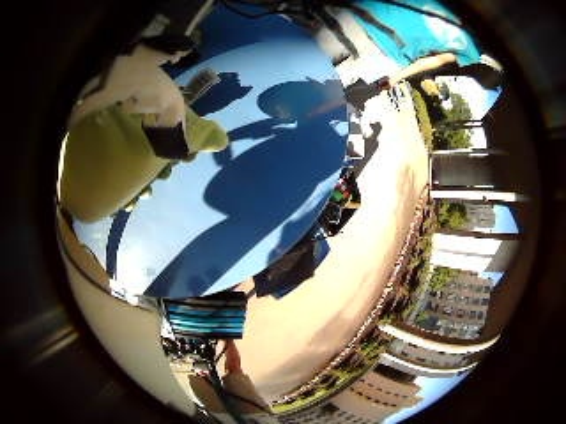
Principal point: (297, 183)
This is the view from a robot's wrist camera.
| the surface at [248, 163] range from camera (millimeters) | 257 |
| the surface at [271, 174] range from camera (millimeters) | 285 |
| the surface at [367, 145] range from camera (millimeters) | 1831 |
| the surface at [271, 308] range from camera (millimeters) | 1122 |
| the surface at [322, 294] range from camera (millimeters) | 1505 |
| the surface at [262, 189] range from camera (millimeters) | 276 |
